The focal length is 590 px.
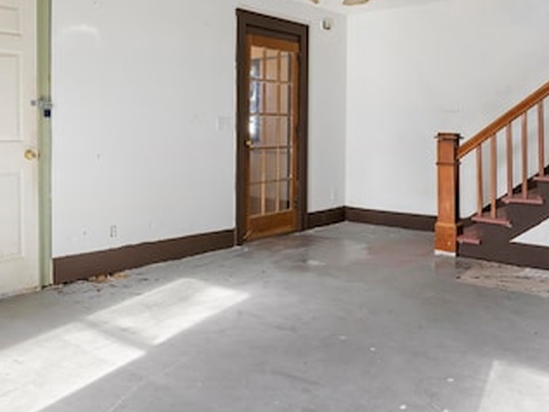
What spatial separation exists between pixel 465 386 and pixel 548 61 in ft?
13.9

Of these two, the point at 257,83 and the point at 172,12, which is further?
the point at 257,83

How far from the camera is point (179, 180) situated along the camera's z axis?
5.38 metres

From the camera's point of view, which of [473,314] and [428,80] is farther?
[428,80]

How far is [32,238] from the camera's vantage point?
434 cm

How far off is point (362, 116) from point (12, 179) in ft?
14.6

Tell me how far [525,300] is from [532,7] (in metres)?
3.23

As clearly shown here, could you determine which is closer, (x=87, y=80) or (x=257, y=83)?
(x=87, y=80)

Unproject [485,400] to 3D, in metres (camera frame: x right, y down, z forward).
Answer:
(0.94, 0.87, 2.74)

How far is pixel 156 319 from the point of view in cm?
377

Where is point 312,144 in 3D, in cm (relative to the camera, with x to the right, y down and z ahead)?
(44, -74, 696)

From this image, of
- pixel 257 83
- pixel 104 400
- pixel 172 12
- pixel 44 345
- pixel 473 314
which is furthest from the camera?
pixel 257 83

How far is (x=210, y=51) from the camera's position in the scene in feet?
18.1

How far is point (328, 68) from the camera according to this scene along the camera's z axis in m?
7.08

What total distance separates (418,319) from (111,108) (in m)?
2.85

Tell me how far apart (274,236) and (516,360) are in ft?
11.8

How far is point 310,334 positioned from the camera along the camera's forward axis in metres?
3.54

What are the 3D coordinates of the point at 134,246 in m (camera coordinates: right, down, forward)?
(-1.21, 0.34, 5.01)

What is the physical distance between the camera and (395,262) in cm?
543

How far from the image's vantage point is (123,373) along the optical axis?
2946 mm

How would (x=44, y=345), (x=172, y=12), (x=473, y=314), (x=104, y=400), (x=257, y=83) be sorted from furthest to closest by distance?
1. (x=257, y=83)
2. (x=172, y=12)
3. (x=473, y=314)
4. (x=44, y=345)
5. (x=104, y=400)

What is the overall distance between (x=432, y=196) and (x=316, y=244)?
165 cm

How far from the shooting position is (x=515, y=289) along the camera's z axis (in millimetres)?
4610
